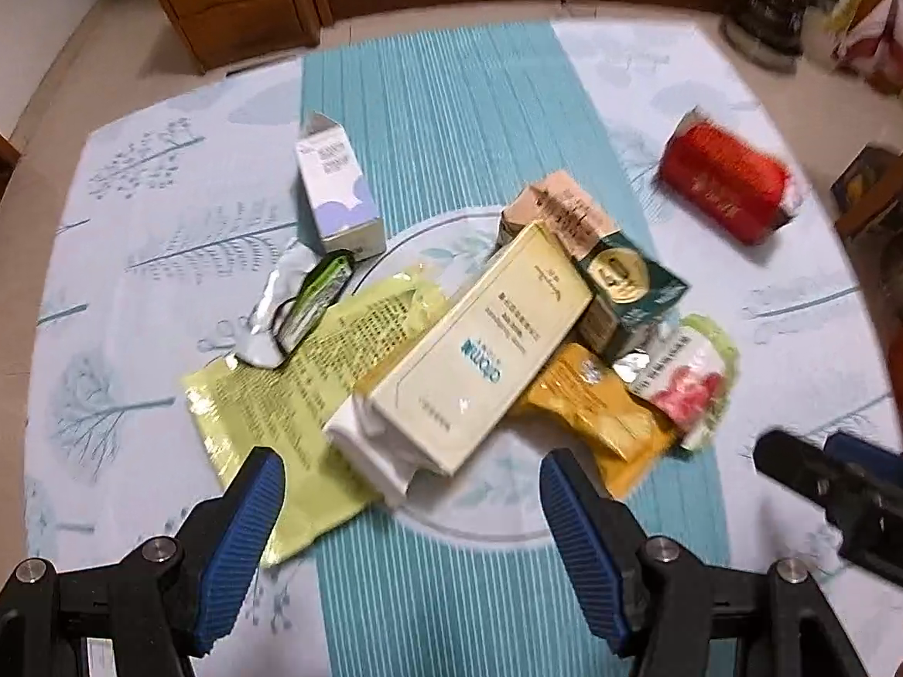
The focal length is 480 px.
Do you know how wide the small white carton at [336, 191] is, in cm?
I'd estimate 3.7cm.

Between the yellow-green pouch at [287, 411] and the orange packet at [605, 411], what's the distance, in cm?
Roughly 17.2cm.

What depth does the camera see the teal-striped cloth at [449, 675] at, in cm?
It's roughly 20.8cm from the lens.

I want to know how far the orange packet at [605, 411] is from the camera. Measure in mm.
231mm.

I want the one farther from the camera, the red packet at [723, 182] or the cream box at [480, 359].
I'd go with the red packet.

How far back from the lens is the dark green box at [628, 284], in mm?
Roughly 232mm.

